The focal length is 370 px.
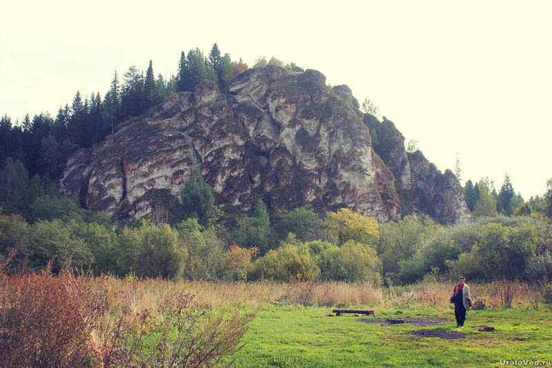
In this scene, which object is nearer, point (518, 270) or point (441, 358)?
point (441, 358)

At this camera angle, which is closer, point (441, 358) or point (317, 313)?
point (441, 358)

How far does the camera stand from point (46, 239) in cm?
3994

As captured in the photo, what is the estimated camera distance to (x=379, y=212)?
75750 mm

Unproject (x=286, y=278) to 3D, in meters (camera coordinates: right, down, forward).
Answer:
(0.83, 7.88, 30.91)

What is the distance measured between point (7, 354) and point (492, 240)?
30.8 m

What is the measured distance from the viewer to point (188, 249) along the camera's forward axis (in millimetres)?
37406

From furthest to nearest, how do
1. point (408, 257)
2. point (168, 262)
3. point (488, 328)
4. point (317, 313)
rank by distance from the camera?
point (408, 257) → point (168, 262) → point (317, 313) → point (488, 328)

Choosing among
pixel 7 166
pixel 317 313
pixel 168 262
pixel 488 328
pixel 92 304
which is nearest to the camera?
pixel 92 304

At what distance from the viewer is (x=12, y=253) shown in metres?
9.09

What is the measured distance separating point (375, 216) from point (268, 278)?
48.3 meters

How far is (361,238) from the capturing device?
174ft

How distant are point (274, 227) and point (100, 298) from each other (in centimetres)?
6096

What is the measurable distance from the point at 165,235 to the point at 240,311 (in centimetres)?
2137

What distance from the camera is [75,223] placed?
51.1m

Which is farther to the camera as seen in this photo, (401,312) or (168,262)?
(168,262)

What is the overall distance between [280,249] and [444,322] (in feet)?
73.1

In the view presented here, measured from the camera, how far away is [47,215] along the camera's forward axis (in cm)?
6272

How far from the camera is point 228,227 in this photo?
220 ft

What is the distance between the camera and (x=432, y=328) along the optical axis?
1227cm

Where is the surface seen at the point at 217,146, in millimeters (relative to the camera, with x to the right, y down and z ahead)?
(-12686, -8012, 79688)

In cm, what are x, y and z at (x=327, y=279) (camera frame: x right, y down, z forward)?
(424, 790, 3053)

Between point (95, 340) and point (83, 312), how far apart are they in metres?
0.69
